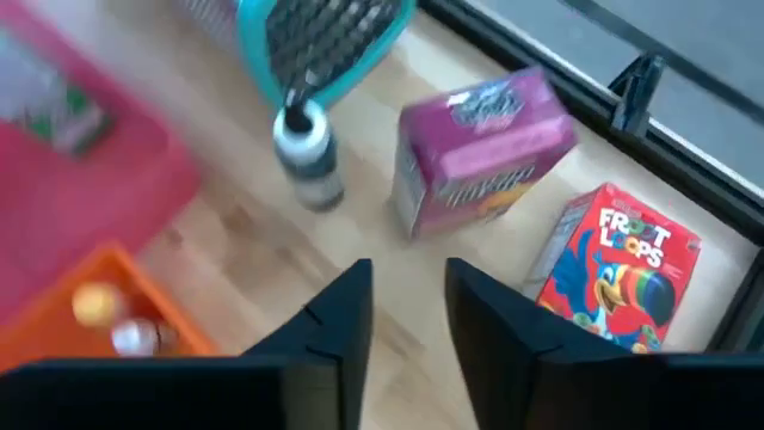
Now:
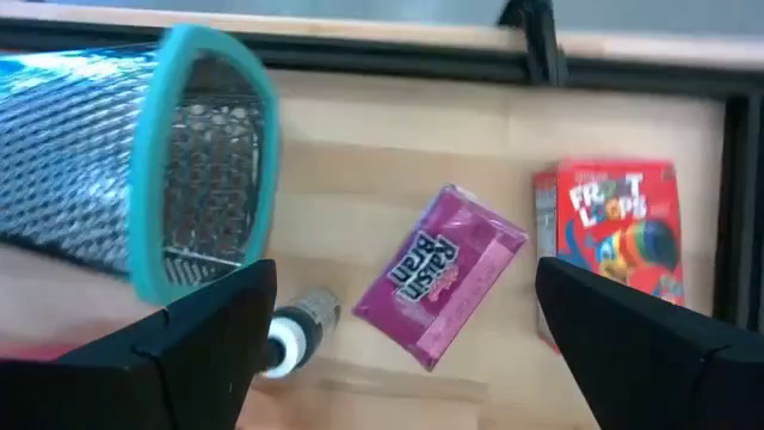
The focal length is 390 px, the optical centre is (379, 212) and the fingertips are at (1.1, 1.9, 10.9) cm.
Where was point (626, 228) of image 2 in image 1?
[635, 266]
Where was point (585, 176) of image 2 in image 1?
[622, 205]
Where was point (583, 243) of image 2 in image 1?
[591, 254]
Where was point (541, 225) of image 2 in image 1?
[557, 234]
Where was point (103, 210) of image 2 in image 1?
out of view
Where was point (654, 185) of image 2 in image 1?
[676, 248]
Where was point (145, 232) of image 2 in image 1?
out of view
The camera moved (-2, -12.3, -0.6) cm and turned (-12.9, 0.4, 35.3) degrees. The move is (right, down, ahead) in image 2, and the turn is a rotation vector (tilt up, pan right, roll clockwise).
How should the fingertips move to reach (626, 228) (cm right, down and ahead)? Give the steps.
In image 1: (635, 266)
Lens distortion: small
Without the rotation = (635, 266) rotated by (12.9, -0.4, -35.3) degrees = (598, 20)
Disparity in y = 20 - 228 = -208 px
Pixels from centre = 20 - 212 = -192 px
Depth = (focal length · move down - pixels from centre · move ahead) / disparity = (390 · (-12.3) - (-192) · (-0.6)) / (-208) = (-4797 - 115.2) / (-208) = -4912.2 / (-208) = 23.6 cm
Right of the camera ≈ 15.1 cm
Down from the camera ≈ 1.0 cm
Offset = (right, down, depth) - fingertips = (15.1, 1.0, 23.6) - (1.1, 1.9, 10.9) = (14.0, -0.9, 12.7) cm
If I closed now, would that point be between the fingertips? no
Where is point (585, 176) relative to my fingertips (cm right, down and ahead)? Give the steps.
In image 1: (622, 205)
Lens distortion: small
Without the rotation = (622, 205) rotated by (12.9, -0.4, -35.3) degrees = (557, -30)
Disparity in y = -30 - 176 = -206 px
Pixels from centre = -30 - 212 = -242 px
Depth = (focal length · move down - pixels from centre · move ahead) / disparity = (390 · (-12.3) - (-242) · (-0.6)) / (-206) = (-4797 - 145.2) / (-206) = -4942.2 / (-206) = 24.0 cm
Right of the camera = (x - centre x) · depth / focal length = (585 - 379) · 24.0 / 390 = 12.7 cm
Down from the camera = (y - centre y) · depth / focal length = (176 - 212) · 24.0 / 390 = -2.2 cm
Offset = (right, down, depth) - fingertips = (12.7, -2.2, 24.0) - (1.1, 1.9, 10.9) = (11.6, -4.1, 13.1) cm
If I closed now, would that point be between the fingertips? no
